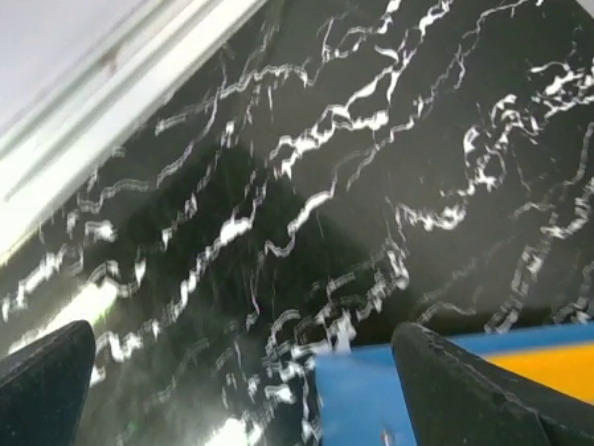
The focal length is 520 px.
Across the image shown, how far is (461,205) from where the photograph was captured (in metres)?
0.47

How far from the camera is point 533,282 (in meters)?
0.47

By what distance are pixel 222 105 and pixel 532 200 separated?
0.963ft

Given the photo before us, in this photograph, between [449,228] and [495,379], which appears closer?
[495,379]

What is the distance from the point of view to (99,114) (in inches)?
16.16

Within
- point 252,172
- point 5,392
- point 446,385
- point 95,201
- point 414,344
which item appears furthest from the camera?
point 252,172

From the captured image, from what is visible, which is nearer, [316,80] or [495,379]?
[495,379]

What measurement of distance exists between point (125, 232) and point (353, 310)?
0.643 ft

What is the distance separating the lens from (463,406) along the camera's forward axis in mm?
104

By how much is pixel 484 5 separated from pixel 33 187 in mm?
441

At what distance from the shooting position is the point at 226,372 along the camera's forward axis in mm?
394

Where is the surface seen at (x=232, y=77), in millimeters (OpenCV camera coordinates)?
(-56, -123, 445)

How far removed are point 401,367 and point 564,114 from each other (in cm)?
45.8

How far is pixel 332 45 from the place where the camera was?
47.4 centimetres

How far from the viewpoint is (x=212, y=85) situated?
43.9 centimetres

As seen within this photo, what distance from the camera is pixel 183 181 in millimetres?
416

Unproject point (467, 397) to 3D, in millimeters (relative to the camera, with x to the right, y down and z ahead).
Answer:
(34, 35, 102)

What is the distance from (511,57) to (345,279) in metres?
0.27

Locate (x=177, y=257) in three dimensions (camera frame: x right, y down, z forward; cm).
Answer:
(-9.4, 2.7, 40.2)

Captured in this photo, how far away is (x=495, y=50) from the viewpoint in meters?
0.51

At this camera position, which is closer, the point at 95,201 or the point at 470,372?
the point at 470,372

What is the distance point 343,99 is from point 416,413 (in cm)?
36.9

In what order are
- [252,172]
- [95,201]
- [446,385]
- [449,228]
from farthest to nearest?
[449,228] > [252,172] > [95,201] > [446,385]
